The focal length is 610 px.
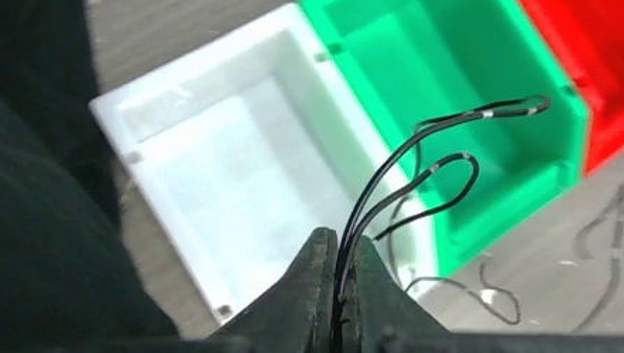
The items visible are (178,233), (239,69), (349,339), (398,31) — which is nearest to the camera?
(349,339)

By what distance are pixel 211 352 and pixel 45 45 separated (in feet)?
1.244

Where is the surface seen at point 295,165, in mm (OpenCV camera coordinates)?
(-10, -7, 397)

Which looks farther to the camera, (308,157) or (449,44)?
(449,44)

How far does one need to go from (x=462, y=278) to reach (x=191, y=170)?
19.0 centimetres

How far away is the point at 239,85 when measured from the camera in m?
0.387

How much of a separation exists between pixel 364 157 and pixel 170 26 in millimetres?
164

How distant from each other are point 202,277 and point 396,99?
189 millimetres

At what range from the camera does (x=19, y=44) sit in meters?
0.363

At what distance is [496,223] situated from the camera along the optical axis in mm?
371

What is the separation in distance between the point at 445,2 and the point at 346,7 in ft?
0.276

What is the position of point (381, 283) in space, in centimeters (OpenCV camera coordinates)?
(1.2, 1.9, 10.7)

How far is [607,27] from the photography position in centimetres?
44.7

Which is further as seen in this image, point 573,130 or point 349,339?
point 573,130

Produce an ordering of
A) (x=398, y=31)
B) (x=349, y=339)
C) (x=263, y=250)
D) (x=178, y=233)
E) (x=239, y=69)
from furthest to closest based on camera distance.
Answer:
(x=398, y=31), (x=263, y=250), (x=239, y=69), (x=178, y=233), (x=349, y=339)

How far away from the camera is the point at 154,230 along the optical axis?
0.377 meters

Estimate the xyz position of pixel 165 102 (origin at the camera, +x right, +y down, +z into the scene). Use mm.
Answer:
(-79, -40, 337)

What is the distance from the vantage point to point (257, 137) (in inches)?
15.61

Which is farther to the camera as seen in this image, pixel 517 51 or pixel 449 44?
pixel 449 44

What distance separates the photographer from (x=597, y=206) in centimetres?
42.9

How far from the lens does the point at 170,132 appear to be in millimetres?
387

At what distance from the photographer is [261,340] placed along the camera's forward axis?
0.083 m

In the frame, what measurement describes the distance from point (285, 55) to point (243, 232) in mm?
112
